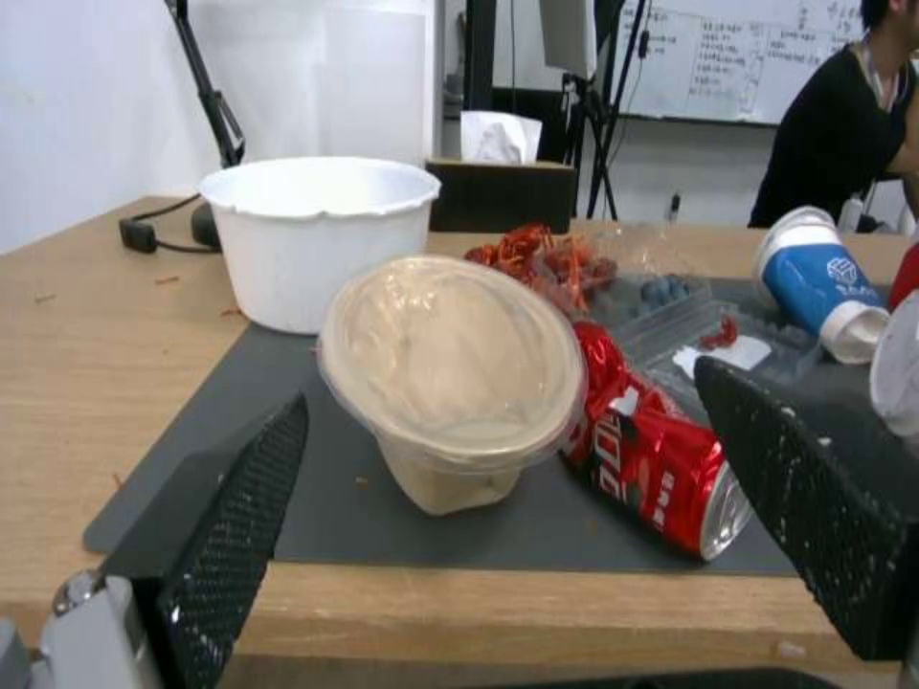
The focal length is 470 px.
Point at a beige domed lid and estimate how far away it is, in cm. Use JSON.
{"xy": [450, 372], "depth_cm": 28.9}
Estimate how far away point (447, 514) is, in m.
0.26
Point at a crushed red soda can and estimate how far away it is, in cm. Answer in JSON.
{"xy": [661, 460], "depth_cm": 23.6}
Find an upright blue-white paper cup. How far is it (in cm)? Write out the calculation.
Location: (824, 287)
Opposite edges: (784, 314), (860, 268)
Size in the image = sqrt((860 - 784)**2 + (314 - 268)**2) = 89 px
True size ~ 8.2 cm
Distance = focal length * true size / size in the image = 470 * 8.2 / 89 = 43.3 cm
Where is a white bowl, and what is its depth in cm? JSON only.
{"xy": [321, 231], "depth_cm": 37.2}
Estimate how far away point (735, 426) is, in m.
0.10
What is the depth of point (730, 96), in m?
2.47
